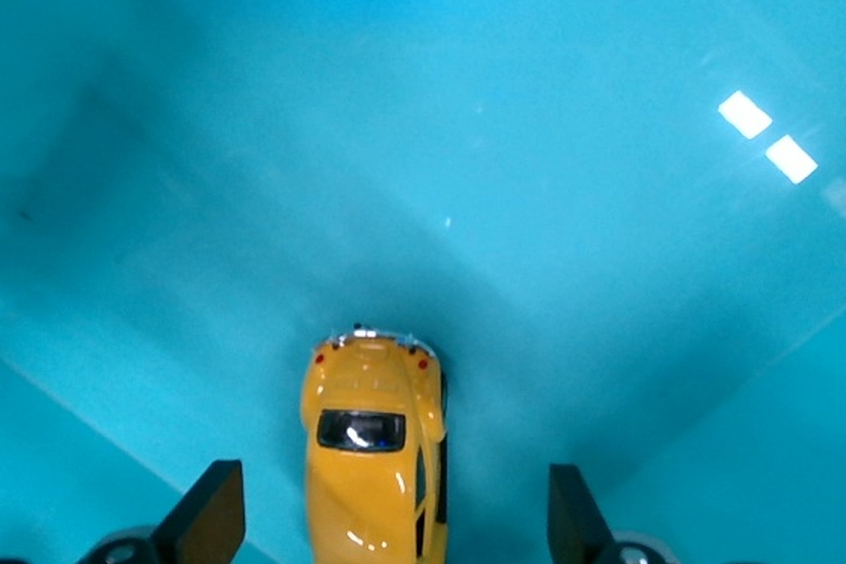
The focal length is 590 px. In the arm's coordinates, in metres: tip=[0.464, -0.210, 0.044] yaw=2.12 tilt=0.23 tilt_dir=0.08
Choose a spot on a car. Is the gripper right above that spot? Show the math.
Car: at (372, 395)
Spot straight below the gripper: (400, 482)
Error right in the picture ≈ -0.008 m
Error up in the picture ≈ 0.023 m
Picture right, in the arm's axes = (cos(yaw), sin(yaw)) = (cos(2.12), sin(2.12)) = (-0.522, 0.853)
Picture up, in the arm's axes = (-sin(yaw), cos(yaw)) = (-0.853, -0.522)
Move = error right × picture right + error up × picture up = -0.008 × (-0.522, 0.853) + 0.023 × (-0.853, -0.522) = (-0.015, -0.019) m
New position = tip + move = (0.464, -0.210) + (-0.015, -0.019) = (0.449, -0.229) m
Length of the move = √((-0.015)² + (-0.019)²) = 0.024 m
Lined up (within 0.02 m)? 0.024 ≥ 0.02, so no
